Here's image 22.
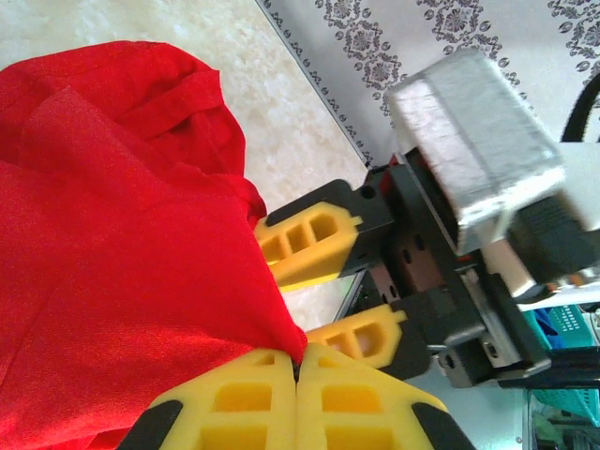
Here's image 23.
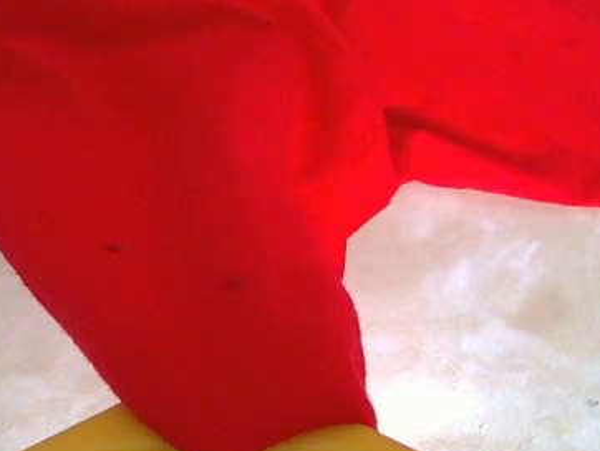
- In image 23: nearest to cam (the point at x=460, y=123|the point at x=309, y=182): The point at x=309, y=182.
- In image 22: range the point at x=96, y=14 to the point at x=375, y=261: 364mm.
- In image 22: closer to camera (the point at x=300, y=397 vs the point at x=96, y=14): The point at x=300, y=397.
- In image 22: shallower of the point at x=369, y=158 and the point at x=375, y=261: The point at x=375, y=261.
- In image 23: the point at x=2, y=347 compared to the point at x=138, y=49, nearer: The point at x=138, y=49.
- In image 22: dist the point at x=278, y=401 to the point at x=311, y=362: 17mm.
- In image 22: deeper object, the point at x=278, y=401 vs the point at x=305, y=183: The point at x=305, y=183.
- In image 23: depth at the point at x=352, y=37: 225mm.
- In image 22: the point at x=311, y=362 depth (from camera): 80mm.
